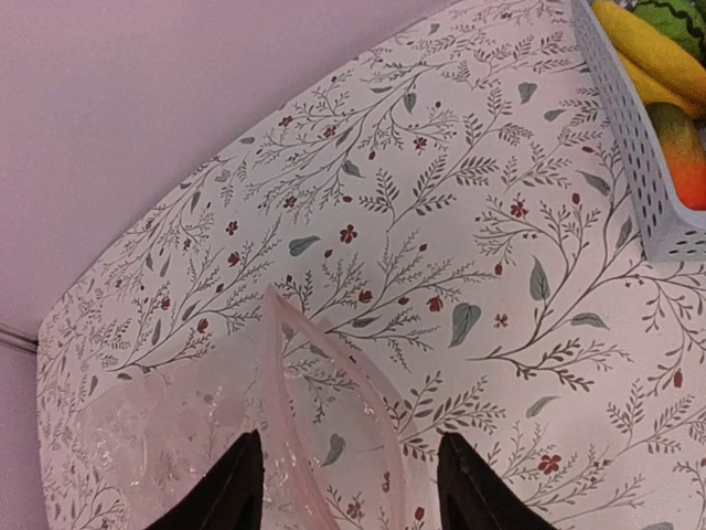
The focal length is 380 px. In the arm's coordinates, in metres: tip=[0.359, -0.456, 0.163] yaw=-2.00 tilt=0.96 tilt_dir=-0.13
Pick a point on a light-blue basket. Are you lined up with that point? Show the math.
Light-blue basket: pixel (673, 229)
Going straight down, the gripper lands at: (445, 436)
Gap right in the picture ≈ 0.154 m
Gap up in the picture ≈ 0.087 m
Picture right, in the arm's axes = (cos(yaw), sin(yaw)) = (cos(-2.00), sin(-2.00)) = (-0.416, -0.909)
Picture up, in the arm's axes = (-sin(yaw), cos(yaw)) = (0.909, -0.416)
Move = gap right × picture right + gap up × picture up = 0.154 × (-0.416, -0.909) + 0.087 × (0.909, -0.416) = (0.015, -0.176) m
Target = tip + move = (0.359, -0.456) + (0.015, -0.176) = (0.374, -0.632) m
Distance to move = √(0.015² + (-0.176)²) = 0.177 m
Lined up (within 0.02 m)? 0.177 ≥ 0.02, so no
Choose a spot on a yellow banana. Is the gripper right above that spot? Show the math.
Yellow banana: pixel (653, 93)
Going straight down, the gripper lands at: (445, 436)
Gap right in the picture ≈ 0.215 m
Gap up in the picture ≈ 0.218 m
Picture right, in the arm's axes = (cos(yaw), sin(yaw)) = (cos(-2.00), sin(-2.00)) = (-0.416, -0.909)
Picture up, in the arm's axes = (-sin(yaw), cos(yaw)) = (0.909, -0.416)
Move = gap right × picture right + gap up × picture up = 0.215 × (-0.416, -0.909) + 0.218 × (0.909, -0.416) = (0.109, -0.286) m
Target = tip + move = (0.359, -0.456) + (0.109, -0.286) = (0.468, -0.742) m
Distance to move = √(0.109² + (-0.286)²) = 0.306 m
Lined up (within 0.02 m)? 0.306 ≥ 0.02, so no
